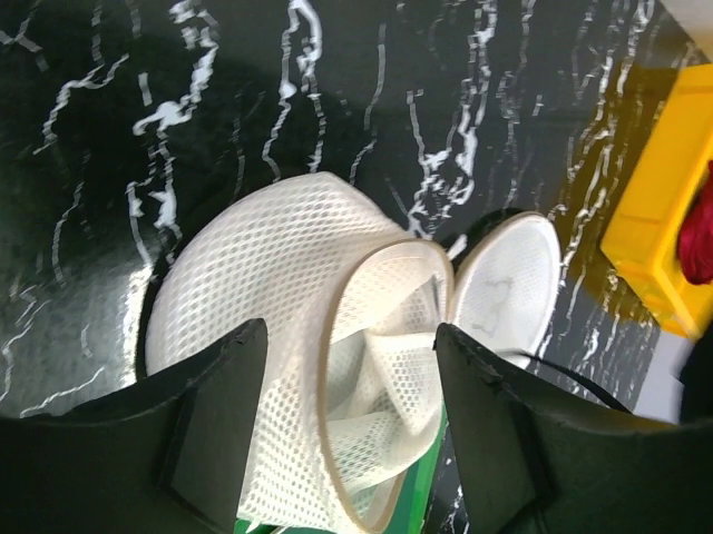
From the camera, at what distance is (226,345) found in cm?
11.0

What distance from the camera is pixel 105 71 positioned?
16.1cm

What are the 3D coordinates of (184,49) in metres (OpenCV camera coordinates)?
(-0.071, -0.090, 0.175)

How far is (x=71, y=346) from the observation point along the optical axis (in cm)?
18.0

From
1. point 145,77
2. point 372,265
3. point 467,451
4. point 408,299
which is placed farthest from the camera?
point 408,299

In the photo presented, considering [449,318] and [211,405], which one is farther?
[449,318]

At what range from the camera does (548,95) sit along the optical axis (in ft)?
1.096

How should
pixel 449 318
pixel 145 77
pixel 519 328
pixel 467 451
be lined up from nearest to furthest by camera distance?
pixel 467 451 < pixel 145 77 < pixel 449 318 < pixel 519 328

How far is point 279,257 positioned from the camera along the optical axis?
202mm

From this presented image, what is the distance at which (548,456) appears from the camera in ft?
0.207

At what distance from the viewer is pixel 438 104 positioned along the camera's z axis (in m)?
0.267

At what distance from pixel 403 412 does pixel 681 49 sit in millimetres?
484

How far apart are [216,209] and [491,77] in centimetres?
20.6

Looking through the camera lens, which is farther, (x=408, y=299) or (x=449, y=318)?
(x=449, y=318)

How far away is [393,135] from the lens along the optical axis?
0.829 ft

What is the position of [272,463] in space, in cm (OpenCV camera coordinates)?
(-3.9, 8.8, 19.7)

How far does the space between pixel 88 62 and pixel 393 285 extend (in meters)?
0.168

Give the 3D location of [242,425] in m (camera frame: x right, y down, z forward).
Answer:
(-0.031, 0.041, 0.115)

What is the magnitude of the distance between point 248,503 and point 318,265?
0.109 meters

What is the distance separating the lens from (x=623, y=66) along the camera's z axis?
391mm

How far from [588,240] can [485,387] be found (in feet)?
1.358

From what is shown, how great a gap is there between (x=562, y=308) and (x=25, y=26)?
46.0 centimetres

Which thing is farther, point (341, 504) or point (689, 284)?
point (689, 284)
